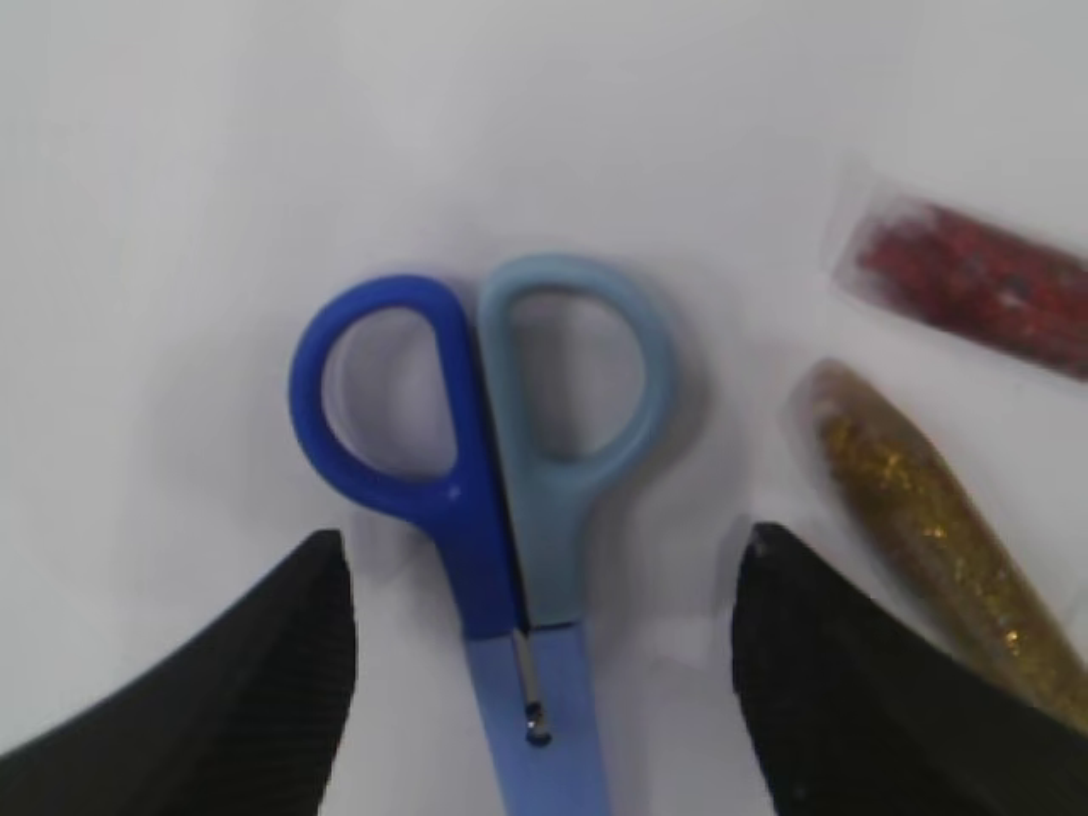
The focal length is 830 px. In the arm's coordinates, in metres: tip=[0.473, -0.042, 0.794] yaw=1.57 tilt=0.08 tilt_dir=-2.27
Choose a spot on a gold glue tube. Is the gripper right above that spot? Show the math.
Gold glue tube: pixel (935, 544)
Going straight down, the gripper lands at: (539, 551)
Offset right in the picture ≈ 0.053 m
Offset up in the picture ≈ 0.007 m
Picture right, in the arm's axes = (cos(yaw), sin(yaw)) = (cos(1.57), sin(1.57)) = (0.001, 1.000)
Picture up, in the arm's axes = (-sin(yaw), cos(yaw)) = (-1.000, 0.001)
Move = offset right × picture right + offset up × picture up = 0.053 × (0.001, 1.000) + 0.007 × (-1.000, 0.001) = (-0.007, 0.053) m
New position = tip + move = (0.473, -0.042) + (-0.007, 0.053) = (0.466, 0.011) m
Distance to move = √((-0.007)² + 0.053²) = 0.053 m
Lined up (within 0.02 m)? 0.053 ≥ 0.02, so no
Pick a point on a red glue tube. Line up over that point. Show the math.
Red glue tube: pixel (978, 281)
Going straight down, the gripper lands at: (539, 551)
Offset right in the picture ≈ 0.053 m
Offset up in the picture ≈ 0.042 m
Picture right, in the arm's axes = (cos(yaw), sin(yaw)) = (cos(1.57), sin(1.57)) = (0.001, 1.000)
Picture up, in the arm's axes = (-sin(yaw), cos(yaw)) = (-1.000, 0.001)
Move = offset right × picture right + offset up × picture up = 0.053 × (0.001, 1.000) + 0.042 × (-1.000, 0.001) = (-0.042, 0.053) m
New position = tip + move = (0.473, -0.042) + (-0.042, 0.053) = (0.431, 0.011) m
Distance to move = √((-0.042)² + 0.053²) = 0.068 m
Lined up before the move (within 0.02 m)? 0.068 ≥ 0.02, so no
